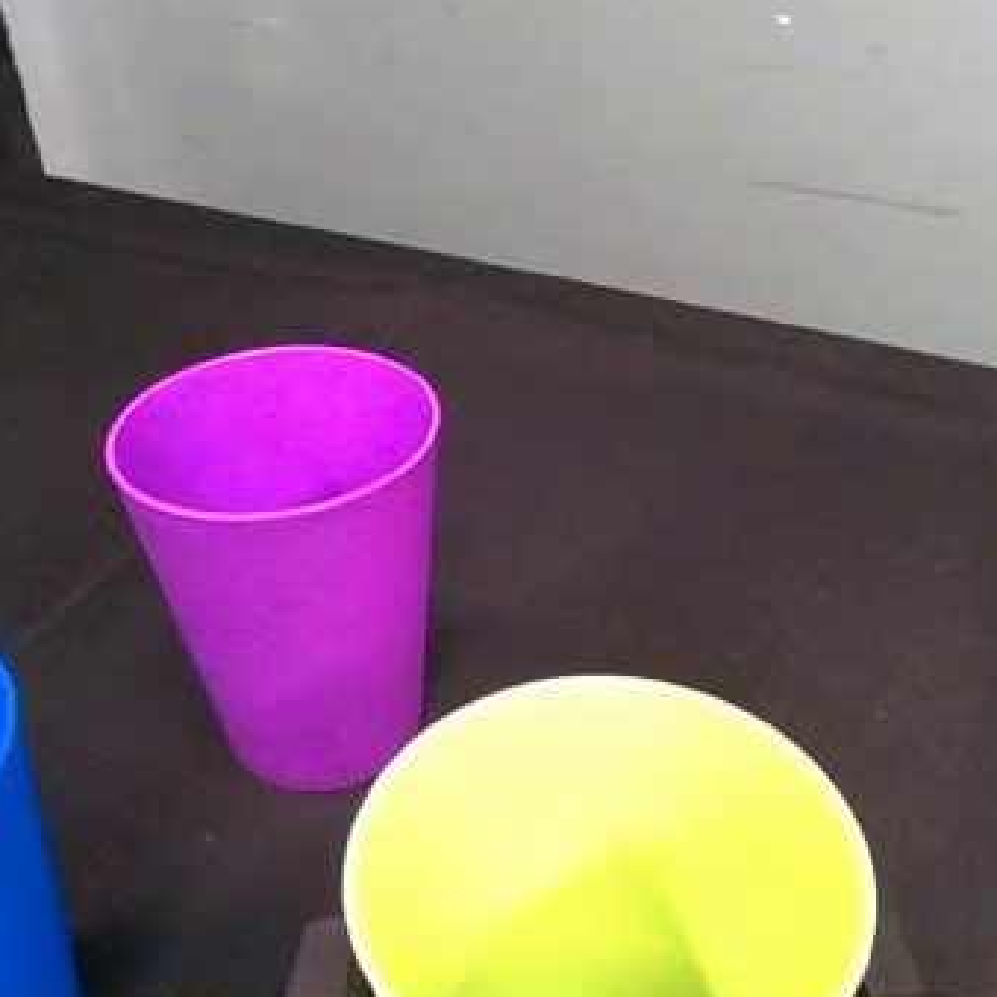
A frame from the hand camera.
Please tell me how long the purple cup located at (280, 554) is. Measure in centimetres. Format: JSON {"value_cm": 9.4}
The purple cup located at (280, 554) width in centimetres? Format: JSON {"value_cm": 5.4}
Let me know the depth of the yellow-green cup located at (607, 927). Measure in centimetres. Format: JSON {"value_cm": 17.9}
From where this photo was taken, how far away is the purple cup located at (280, 554) in centimetres? Format: JSON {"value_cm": 20.4}
